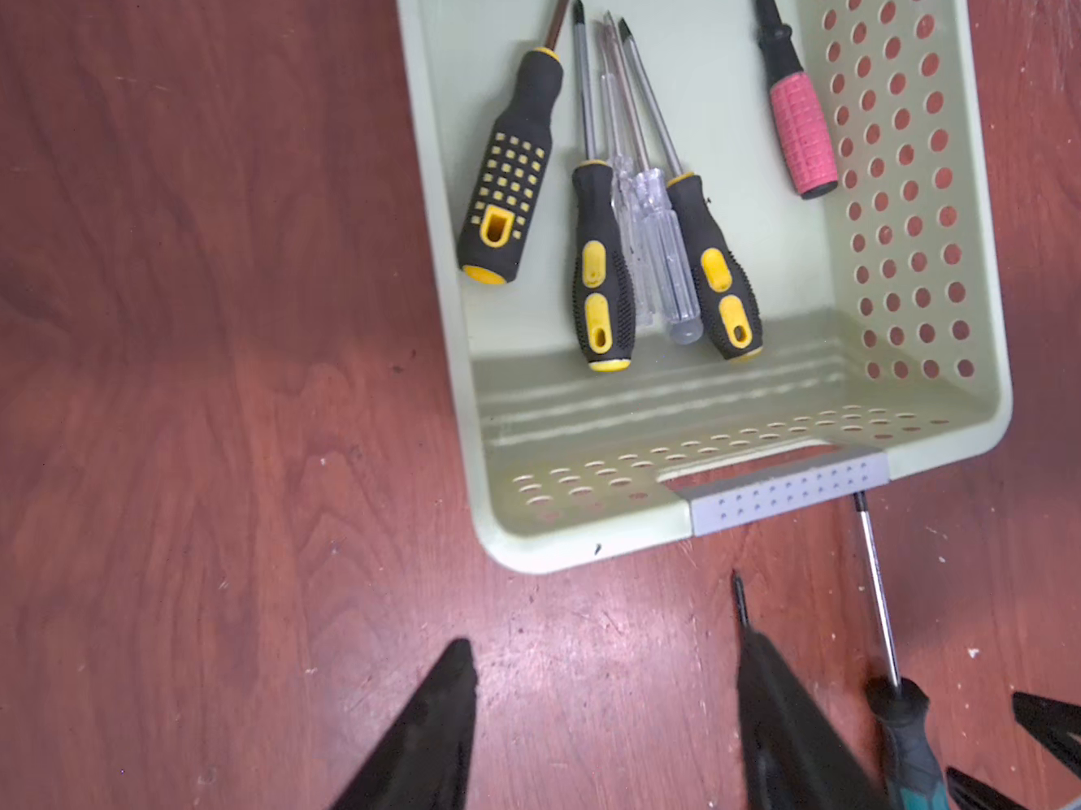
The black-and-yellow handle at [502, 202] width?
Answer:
2.5 cm
